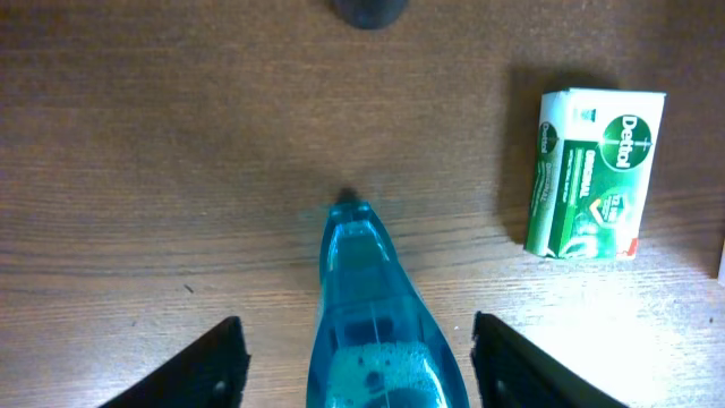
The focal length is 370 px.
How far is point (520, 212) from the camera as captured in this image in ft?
0.701

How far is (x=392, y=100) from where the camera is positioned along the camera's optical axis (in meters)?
0.197

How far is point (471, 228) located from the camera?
0.698ft

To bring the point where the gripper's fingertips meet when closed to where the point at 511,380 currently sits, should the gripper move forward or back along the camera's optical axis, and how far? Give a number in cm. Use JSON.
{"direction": "back", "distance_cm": 2.2}

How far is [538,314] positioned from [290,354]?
0.503ft

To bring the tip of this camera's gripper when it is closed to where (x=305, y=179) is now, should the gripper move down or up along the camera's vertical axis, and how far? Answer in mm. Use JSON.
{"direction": "up", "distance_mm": 47}

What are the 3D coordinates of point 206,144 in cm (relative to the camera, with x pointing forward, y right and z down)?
(19.4, -8.3, -3.2)

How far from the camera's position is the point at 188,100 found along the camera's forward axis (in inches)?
7.45

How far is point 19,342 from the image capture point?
0.204 meters

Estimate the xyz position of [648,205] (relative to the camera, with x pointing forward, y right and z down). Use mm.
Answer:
(219, 171, 1)

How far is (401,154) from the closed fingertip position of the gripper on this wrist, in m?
0.125

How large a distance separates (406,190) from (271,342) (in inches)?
4.67

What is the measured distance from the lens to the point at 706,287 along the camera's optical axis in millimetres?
232

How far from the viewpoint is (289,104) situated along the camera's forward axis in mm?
193

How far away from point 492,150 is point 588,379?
0.165 metres

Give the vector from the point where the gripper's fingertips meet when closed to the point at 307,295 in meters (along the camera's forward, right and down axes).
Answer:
(0.117, -0.031, 0.019)

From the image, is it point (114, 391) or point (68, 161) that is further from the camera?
point (114, 391)

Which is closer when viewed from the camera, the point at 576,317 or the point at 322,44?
the point at 322,44

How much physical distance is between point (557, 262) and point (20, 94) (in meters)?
0.305

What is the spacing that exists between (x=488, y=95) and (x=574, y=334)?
6.26 inches

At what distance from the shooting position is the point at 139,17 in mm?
181

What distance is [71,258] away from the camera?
198 millimetres

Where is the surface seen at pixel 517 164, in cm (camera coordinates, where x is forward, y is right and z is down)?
(20.8, 8.7, -2.2)

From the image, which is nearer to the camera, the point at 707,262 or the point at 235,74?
the point at 235,74

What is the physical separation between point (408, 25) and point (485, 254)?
0.441 ft
